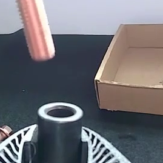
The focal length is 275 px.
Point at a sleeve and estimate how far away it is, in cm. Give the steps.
Position in the image: (59, 149)
Endpoints: (37, 148), (82, 149)
Size in pixels = sqrt((82 - 37)^2 + (149 - 148)^2) = 45 px
Physical size: about 2.0 cm
Depth = focal length * physical size / size in pixels = 275 * 2.0 / 45 = 12.2 cm
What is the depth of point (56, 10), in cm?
47.2
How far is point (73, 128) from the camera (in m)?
0.12
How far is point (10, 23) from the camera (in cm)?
52.2
